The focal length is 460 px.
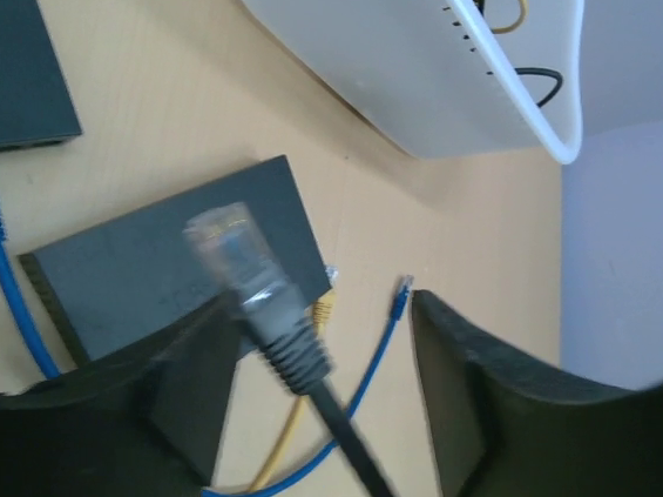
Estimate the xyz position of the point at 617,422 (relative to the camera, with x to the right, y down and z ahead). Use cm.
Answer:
(2.6, 1.6, 4.1)

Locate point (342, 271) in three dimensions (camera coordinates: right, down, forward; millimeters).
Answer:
(9, 19, 367)

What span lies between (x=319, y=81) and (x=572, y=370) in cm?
68.6

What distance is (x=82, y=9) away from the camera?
23.3 cm

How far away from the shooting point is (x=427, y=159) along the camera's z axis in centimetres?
43.6

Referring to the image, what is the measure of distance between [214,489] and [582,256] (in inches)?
29.87

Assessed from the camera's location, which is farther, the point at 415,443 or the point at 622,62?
the point at 622,62

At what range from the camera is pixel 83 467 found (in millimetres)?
61

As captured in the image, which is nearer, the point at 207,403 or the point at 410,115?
the point at 207,403

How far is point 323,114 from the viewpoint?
1.188 feet

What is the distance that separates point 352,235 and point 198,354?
0.28 m

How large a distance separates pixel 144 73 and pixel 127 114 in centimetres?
2.7

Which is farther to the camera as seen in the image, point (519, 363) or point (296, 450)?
point (296, 450)

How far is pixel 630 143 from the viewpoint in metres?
0.80

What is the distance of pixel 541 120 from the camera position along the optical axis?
313 millimetres

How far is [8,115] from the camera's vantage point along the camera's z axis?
0.19 m

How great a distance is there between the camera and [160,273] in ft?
0.75

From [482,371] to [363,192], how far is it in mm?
321

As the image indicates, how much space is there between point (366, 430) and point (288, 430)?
91 mm

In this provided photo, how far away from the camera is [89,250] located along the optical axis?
20.7 cm

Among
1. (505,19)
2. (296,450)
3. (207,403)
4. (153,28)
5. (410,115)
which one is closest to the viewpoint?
(207,403)

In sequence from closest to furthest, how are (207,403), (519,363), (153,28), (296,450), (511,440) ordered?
1. (511,440)
2. (519,363)
3. (207,403)
4. (153,28)
5. (296,450)

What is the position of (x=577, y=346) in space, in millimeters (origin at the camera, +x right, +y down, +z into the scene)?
(428, 169, 780)
